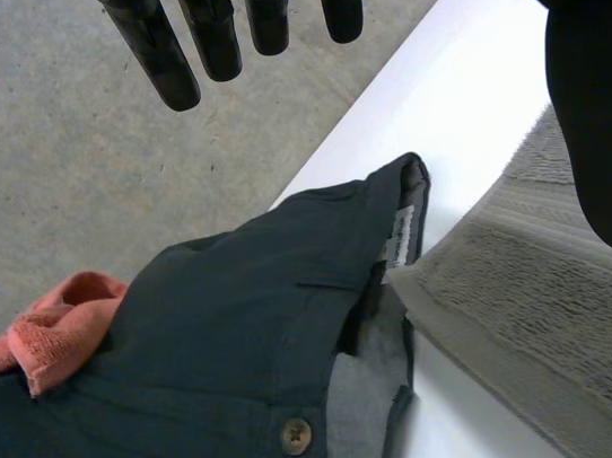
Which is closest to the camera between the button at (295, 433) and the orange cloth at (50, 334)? button
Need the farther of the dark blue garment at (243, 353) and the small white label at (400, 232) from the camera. small white label
